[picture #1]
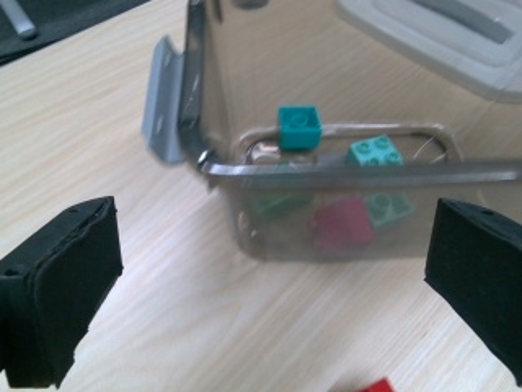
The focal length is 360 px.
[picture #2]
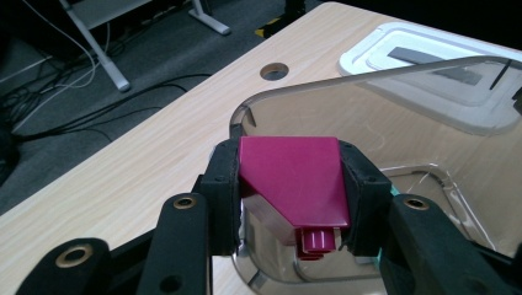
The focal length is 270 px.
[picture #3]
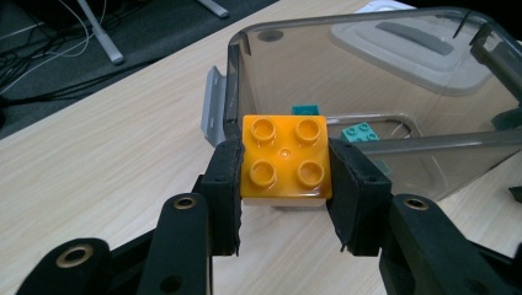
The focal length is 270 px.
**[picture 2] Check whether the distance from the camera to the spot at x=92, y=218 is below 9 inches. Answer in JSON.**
{"answer": false}

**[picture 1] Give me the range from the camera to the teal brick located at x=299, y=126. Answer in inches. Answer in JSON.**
{"answer_in": 11.6}

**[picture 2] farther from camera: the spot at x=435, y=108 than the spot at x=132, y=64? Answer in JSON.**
{"answer": false}

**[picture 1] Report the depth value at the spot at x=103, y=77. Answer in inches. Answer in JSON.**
{"answer_in": 14.1}

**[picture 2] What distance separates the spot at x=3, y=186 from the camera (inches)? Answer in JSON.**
{"answer_in": 49.7}

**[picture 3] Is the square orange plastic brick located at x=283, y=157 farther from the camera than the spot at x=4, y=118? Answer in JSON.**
{"answer": false}

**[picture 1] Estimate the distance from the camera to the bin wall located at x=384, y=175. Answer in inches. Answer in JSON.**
{"answer_in": 5.5}

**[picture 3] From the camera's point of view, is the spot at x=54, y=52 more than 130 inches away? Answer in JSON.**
{"answer": false}

